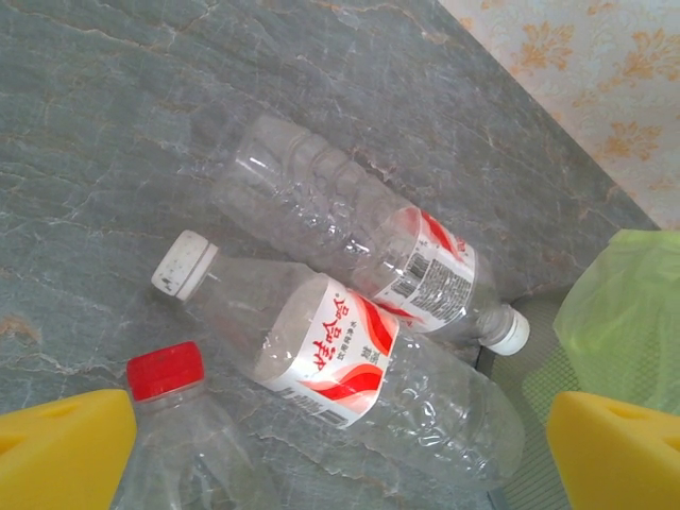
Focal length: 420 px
1. Which way in the image should the barcoded bottle at column 301, row 334 be dragged so it ends up nearer the white cap at column 183, row 268, right or left?
left
2. If the barcoded bottle at column 301, row 334 and the white cap at column 183, row 268 were both pushed leftward across the camera's view, which of the barcoded bottle at column 301, row 334 or the white cap at column 183, row 268 would be in the lead?
the white cap
